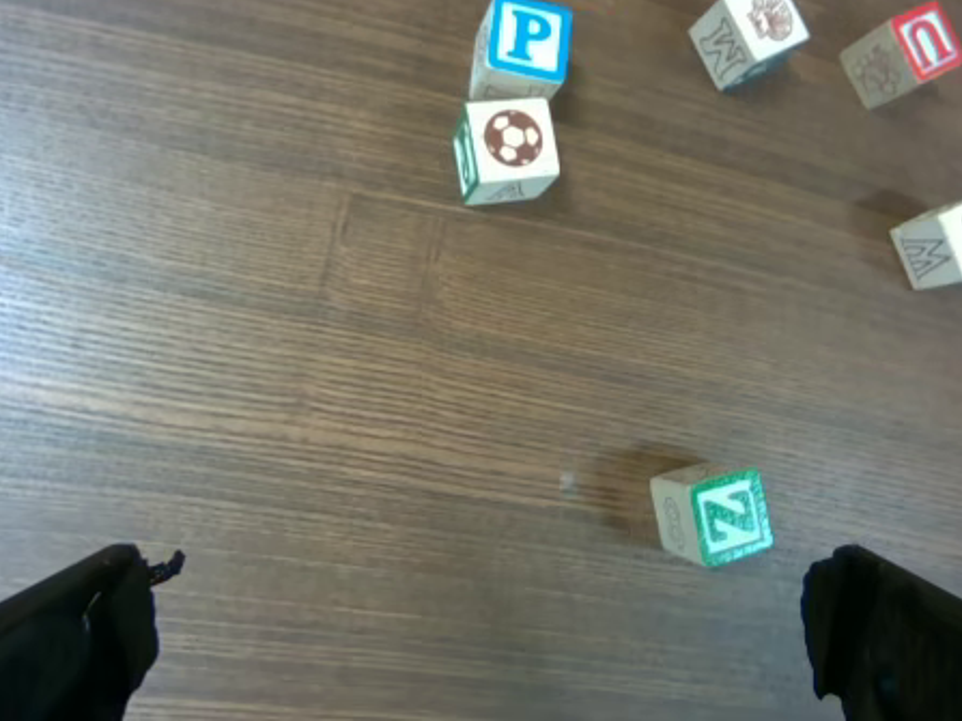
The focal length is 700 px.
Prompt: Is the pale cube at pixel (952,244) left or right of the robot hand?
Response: Going by the photo, right.

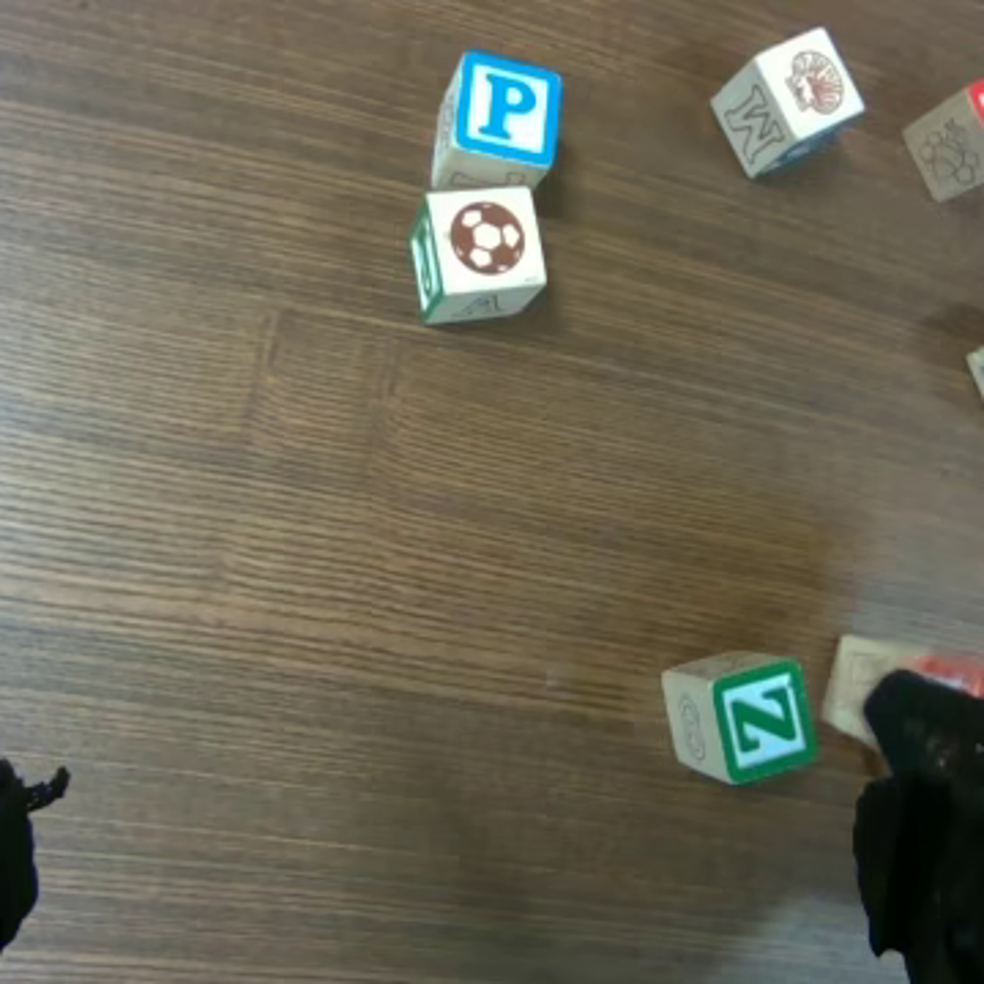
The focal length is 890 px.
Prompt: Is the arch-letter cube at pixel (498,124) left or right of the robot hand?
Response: Going by the photo, right.

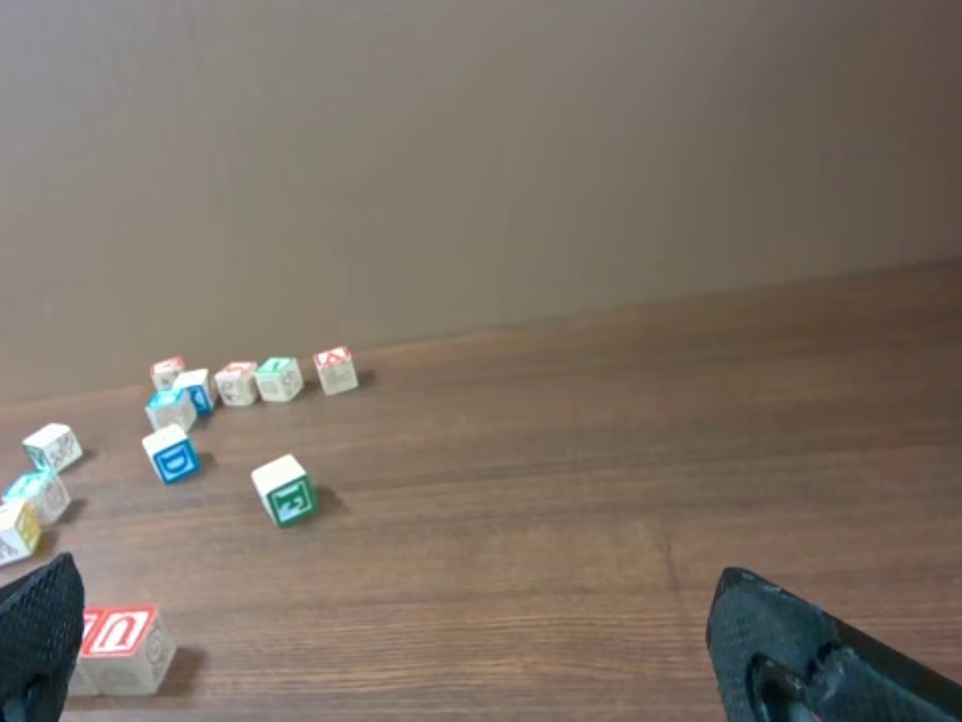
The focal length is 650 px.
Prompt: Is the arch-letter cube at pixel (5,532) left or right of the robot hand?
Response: Going by the photo, left.

